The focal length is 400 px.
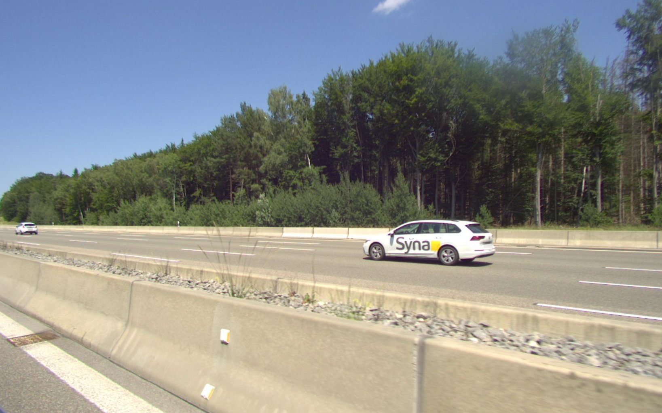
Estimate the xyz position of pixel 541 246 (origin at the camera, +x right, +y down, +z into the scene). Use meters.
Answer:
(5.78, 1.08, 11.30)

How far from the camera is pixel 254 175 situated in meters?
69.5

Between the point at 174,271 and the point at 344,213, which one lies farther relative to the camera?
the point at 344,213

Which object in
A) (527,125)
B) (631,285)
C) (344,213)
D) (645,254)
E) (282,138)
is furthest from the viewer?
(282,138)

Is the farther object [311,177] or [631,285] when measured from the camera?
[311,177]

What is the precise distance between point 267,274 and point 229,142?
61.7 metres

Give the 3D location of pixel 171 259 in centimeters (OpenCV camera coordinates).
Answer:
(-640, 207, 1588)

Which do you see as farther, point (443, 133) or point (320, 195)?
point (443, 133)

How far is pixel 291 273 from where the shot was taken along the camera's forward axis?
11455 millimetres

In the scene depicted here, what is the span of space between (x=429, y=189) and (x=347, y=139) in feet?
55.1

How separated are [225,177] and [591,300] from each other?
240 feet

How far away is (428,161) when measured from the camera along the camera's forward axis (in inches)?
2254

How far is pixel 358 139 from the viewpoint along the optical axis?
237 ft

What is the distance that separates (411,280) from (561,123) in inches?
1740

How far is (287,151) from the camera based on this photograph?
67.1m

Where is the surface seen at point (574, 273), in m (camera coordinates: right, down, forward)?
(6.52, 1.77, 11.03)

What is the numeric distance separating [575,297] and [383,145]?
57319mm

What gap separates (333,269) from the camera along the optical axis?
12350mm

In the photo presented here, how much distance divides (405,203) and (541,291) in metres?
38.9

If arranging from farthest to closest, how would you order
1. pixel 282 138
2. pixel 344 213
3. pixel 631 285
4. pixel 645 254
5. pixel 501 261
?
pixel 282 138
pixel 344 213
pixel 645 254
pixel 501 261
pixel 631 285

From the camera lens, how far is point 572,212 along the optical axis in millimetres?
57973

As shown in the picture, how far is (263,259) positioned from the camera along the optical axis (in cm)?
1579

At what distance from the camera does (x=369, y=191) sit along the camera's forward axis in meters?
49.4
